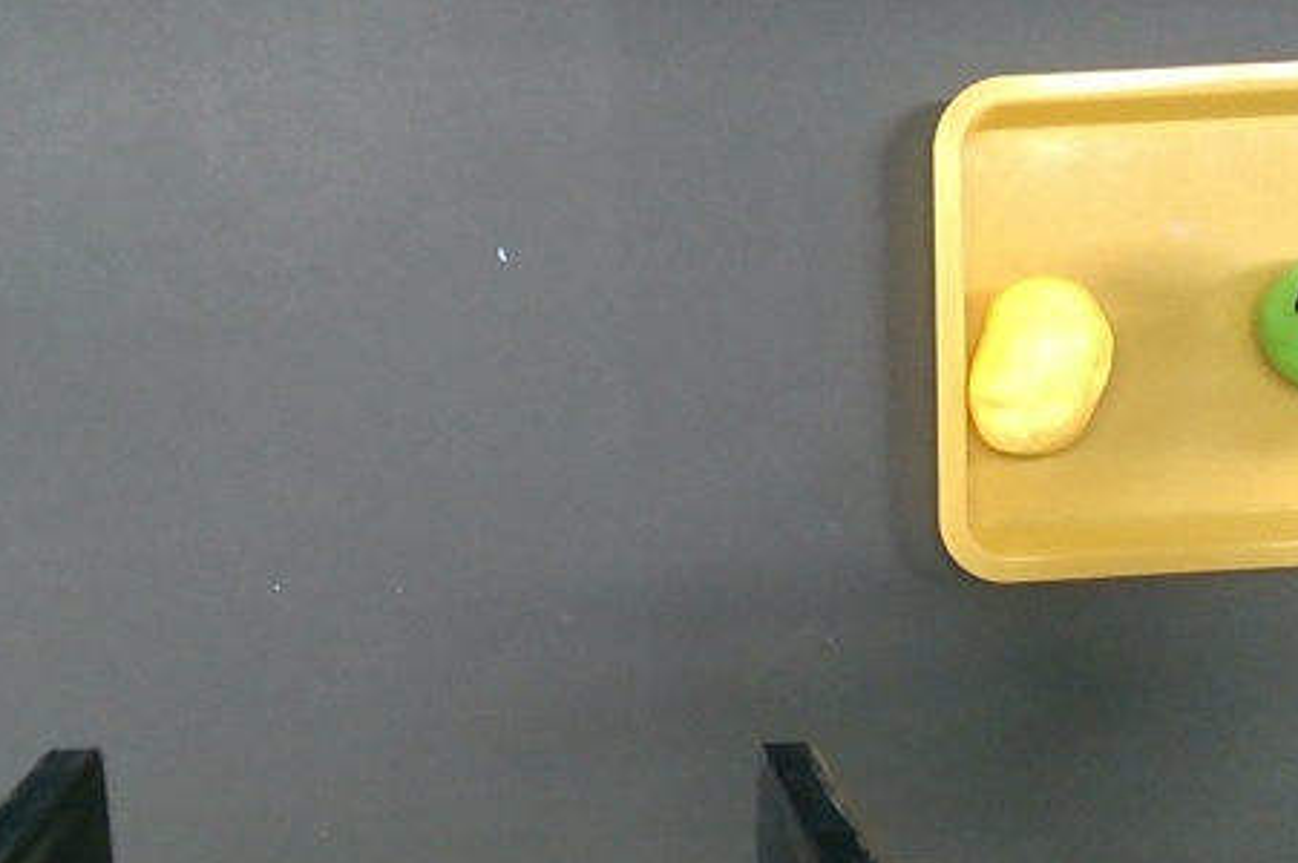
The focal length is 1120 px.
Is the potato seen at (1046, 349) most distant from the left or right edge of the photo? left
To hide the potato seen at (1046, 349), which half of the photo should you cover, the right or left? right
